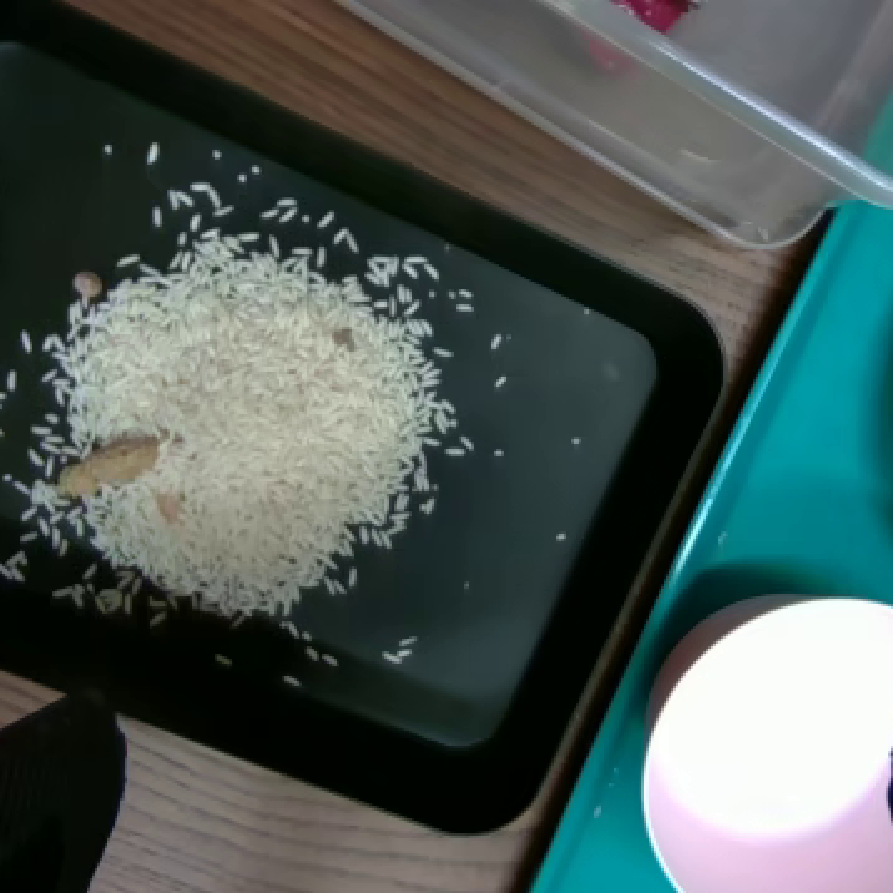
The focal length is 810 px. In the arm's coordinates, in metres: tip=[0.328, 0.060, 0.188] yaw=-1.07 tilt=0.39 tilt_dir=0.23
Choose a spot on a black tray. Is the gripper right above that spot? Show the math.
Black tray: pixel (427, 734)
Where the gripper would land: (449, 501)
Error right in the image ≈ -0.007 m
Error up in the image ≈ -0.086 m
Image right, in the arm's axes = (cos(yaw), sin(yaw)) = (cos(-1.07), sin(-1.07)) = (0.480, -0.877)
Image up, in the arm's axes = (-sin(yaw), cos(yaw)) = (0.877, 0.480)
Move = error right × image right + error up × image up = -0.007 × (0.480, -0.877) + (-0.086) × (0.877, 0.480) = (-0.079, -0.035) m
New position = tip + move = (0.328, 0.060) + (-0.079, -0.035) = (0.249, 0.025) m
Distance to move = √((-0.079)² + (-0.035)²) = 0.086 m
Lined up (within 0.02 m)? 0.086 ≥ 0.02, so no
